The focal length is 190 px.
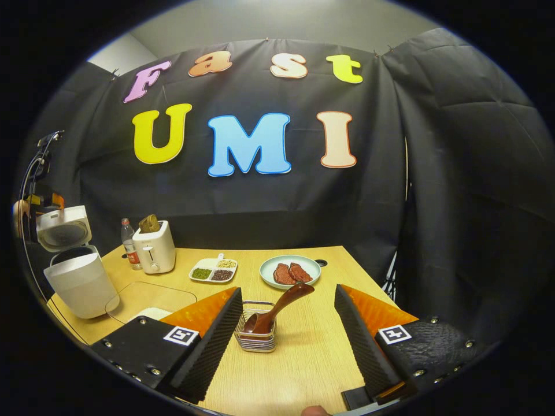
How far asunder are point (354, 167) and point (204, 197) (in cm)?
65.5

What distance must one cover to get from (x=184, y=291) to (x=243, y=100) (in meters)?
0.865

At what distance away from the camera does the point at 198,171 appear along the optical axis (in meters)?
0.720

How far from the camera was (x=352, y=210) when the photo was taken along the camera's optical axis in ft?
2.545

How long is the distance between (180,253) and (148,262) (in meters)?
0.218

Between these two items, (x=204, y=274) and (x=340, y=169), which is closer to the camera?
(x=204, y=274)

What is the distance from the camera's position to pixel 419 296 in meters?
0.569

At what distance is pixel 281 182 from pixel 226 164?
0.238 meters

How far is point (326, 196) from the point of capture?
0.755 meters

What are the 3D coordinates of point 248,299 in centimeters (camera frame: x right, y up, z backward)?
(-8.3, -28.7, -45.9)

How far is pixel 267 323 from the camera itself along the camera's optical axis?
27.0 cm

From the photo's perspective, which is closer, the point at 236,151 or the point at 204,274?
the point at 204,274

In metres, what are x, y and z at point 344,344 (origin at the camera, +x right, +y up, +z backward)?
(0.134, -0.324, -0.267)

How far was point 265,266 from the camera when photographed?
0.618m

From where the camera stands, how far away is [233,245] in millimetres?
782

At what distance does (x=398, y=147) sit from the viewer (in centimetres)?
68.9

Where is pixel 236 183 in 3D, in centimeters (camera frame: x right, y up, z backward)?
(-16.6, 11.3, -73.9)

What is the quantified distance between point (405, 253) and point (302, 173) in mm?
642

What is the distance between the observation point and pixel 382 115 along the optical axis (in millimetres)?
686

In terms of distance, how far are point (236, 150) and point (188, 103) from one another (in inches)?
14.87
